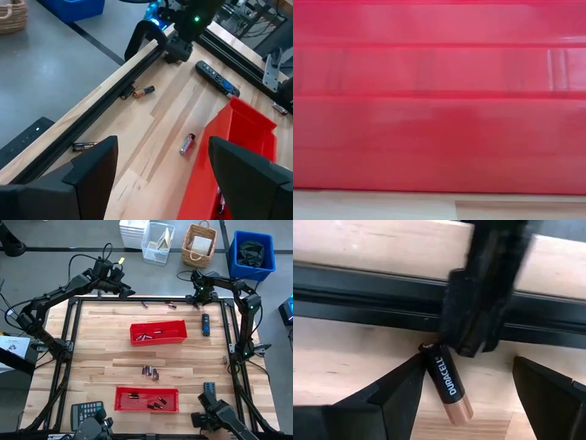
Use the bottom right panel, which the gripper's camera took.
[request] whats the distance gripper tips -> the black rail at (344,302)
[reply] 6.9cm
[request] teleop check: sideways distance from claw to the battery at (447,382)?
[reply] 1.3cm left
